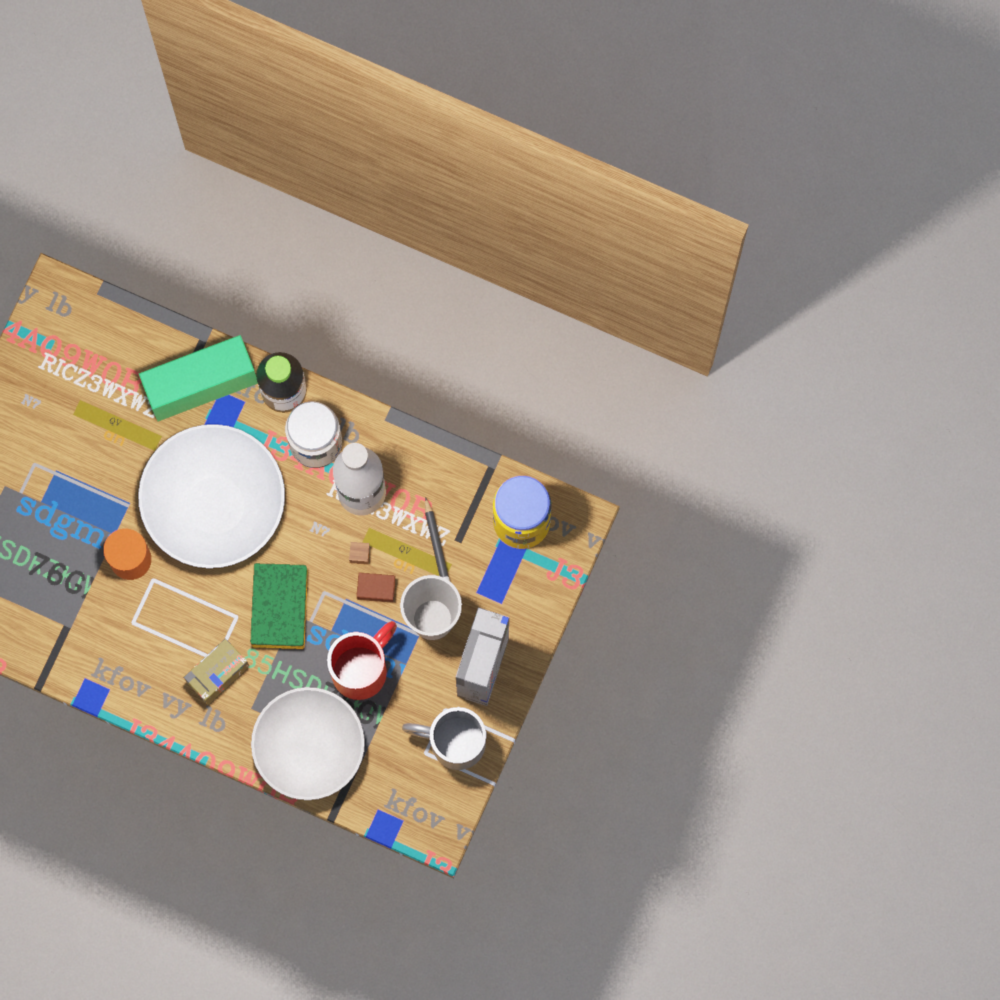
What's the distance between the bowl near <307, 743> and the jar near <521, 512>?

Approx. 1.3 feet.

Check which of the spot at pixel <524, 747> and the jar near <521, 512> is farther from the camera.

The spot at pixel <524, 747>.

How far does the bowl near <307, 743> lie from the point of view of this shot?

Approx. 15.1 feet.

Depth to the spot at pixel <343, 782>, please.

Approx. 15.0 feet.

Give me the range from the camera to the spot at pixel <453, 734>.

Approx. 15.1 feet.

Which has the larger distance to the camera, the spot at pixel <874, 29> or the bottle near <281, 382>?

The spot at pixel <874, 29>.

